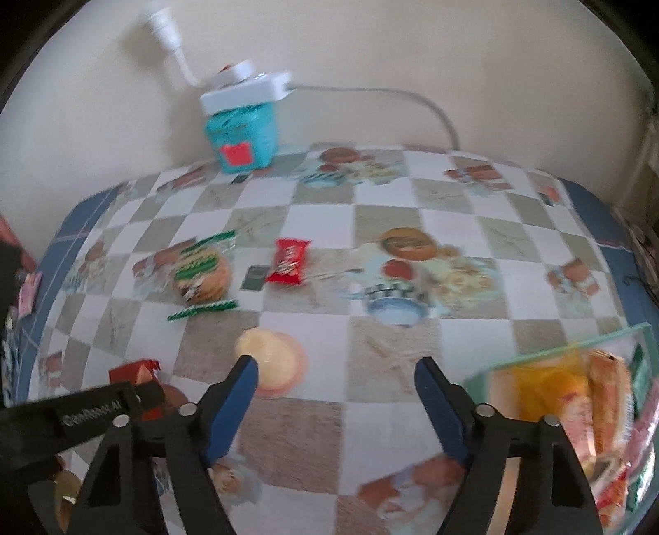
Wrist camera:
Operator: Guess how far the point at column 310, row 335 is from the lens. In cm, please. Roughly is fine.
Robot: 17cm
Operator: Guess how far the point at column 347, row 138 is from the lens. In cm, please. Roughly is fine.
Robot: 33cm
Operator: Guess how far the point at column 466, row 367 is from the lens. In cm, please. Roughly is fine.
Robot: 15cm
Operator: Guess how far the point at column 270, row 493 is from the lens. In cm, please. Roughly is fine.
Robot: 12cm
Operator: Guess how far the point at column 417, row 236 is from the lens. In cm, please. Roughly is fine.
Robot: 22cm
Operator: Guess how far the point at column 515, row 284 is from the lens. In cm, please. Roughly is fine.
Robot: 19cm
